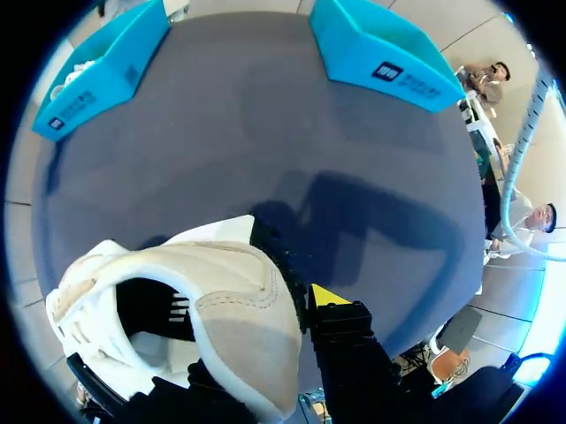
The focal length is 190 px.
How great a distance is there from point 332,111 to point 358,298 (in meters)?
0.34

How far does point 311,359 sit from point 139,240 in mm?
361

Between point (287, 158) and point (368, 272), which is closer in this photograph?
point (287, 158)

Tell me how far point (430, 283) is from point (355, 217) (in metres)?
0.28

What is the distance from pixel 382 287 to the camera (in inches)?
12.08

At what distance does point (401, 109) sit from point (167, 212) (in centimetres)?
52.5

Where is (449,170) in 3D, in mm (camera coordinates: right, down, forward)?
(436, -134, 379)

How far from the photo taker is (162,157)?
0.746ft

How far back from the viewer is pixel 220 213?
0.815 feet

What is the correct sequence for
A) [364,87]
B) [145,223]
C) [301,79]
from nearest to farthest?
[145,223] → [301,79] → [364,87]

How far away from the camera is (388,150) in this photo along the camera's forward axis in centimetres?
32.1

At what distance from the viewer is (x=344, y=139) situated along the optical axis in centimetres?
29.8

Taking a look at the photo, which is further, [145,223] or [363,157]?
[363,157]

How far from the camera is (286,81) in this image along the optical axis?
0.911ft

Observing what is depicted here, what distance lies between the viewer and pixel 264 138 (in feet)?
0.87

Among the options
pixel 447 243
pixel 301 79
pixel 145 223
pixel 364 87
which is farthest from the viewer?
pixel 447 243

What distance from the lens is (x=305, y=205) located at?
0.28m

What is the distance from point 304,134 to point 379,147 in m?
0.15

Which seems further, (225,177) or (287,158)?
(287,158)

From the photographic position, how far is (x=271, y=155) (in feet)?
0.88

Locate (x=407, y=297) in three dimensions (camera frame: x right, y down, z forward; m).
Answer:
(0.242, 0.173, 0.324)

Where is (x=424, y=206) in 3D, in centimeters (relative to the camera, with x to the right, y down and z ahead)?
(28.5, -2.5, 34.0)

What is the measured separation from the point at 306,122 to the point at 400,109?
0.860 feet
